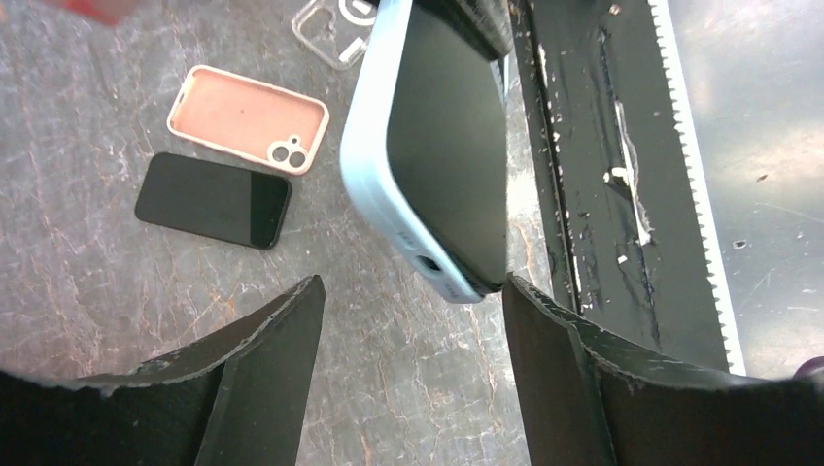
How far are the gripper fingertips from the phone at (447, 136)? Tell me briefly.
Distance from the fingertips to the phone at (447, 136): 5.6 cm.

